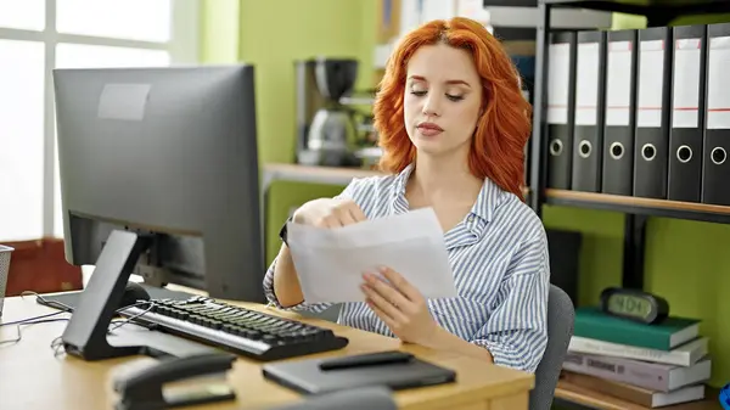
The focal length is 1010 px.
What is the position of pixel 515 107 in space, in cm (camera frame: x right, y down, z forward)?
(27, -18, 183)

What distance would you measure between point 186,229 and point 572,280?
1.40 metres

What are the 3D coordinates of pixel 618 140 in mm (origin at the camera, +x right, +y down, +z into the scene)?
(534, -136, 2135)

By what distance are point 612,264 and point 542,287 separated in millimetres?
948

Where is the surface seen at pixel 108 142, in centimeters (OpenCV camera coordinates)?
(-36, -9, 142)

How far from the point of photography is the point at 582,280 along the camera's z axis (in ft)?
8.55

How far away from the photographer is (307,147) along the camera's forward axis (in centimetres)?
305

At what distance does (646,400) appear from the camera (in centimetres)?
217

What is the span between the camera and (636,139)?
210 cm

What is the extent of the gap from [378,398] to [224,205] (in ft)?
1.40

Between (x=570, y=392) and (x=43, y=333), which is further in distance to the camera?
(x=570, y=392)

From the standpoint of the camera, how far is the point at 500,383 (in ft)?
4.09

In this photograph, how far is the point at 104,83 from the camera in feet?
4.74

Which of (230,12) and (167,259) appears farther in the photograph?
(230,12)

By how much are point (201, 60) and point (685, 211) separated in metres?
1.66

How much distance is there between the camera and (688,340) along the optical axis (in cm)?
224

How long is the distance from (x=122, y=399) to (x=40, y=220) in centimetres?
186

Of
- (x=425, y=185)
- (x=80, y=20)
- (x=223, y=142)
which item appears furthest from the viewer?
(x=80, y=20)

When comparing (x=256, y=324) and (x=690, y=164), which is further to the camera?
(x=690, y=164)

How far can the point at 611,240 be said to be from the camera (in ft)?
8.32

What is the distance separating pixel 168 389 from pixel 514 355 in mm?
615

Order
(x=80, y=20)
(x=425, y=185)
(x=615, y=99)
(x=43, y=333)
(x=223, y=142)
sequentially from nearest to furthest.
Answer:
(x=223, y=142)
(x=43, y=333)
(x=425, y=185)
(x=615, y=99)
(x=80, y=20)

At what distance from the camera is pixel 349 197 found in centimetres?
189
